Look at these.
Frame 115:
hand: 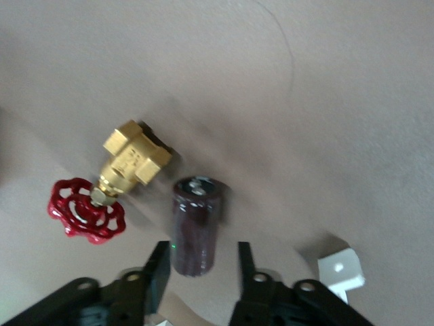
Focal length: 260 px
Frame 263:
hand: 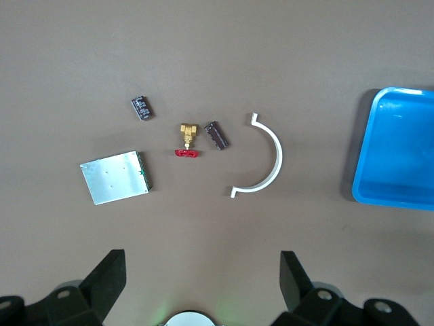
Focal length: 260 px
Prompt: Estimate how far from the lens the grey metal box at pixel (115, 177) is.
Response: Approximately 58.1 cm.

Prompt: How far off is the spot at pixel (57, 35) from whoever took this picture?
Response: Maybe 55.0 cm.

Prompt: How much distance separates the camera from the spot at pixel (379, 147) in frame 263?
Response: Somewhere near 60.9 cm.

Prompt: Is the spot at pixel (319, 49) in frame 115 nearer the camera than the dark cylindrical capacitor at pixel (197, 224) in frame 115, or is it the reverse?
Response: It's the spot at pixel (319, 49) in frame 115.

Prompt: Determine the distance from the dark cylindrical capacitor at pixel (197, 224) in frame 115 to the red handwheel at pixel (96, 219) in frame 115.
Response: Around 6.7 cm.

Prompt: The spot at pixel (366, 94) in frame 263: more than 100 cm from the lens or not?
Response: No

